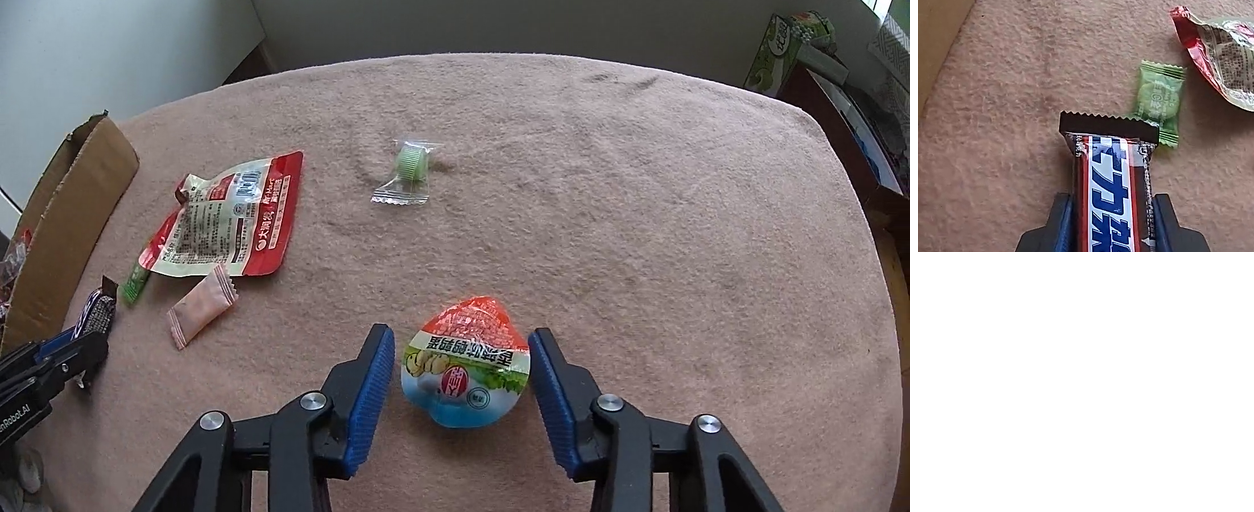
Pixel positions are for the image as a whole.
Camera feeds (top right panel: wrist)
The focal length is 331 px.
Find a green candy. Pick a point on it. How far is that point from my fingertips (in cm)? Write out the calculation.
Where the fingertips would meet: at (1112, 204), depth ≈ 13.1 cm
Green candy: at (1160, 100), depth ≈ 15.8 cm
Forward = object depth - fingertip depth = 15.8 - 13.1 = 2.7 cm
Right of the fingertips ≈ 2.3 cm
Down from the fingertips ≈ -4.3 cm
Total distance = √(forward² + right² + down²) = √(2.7² + 2.3² + (-4.3)²) = 5.6 cm
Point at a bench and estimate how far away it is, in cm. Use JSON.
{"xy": [1065, 3], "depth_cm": 18.3}
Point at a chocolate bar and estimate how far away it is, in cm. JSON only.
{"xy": [1111, 212], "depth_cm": 10.5}
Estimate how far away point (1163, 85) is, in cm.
16.3
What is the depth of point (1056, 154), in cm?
13.5
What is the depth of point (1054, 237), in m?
0.092
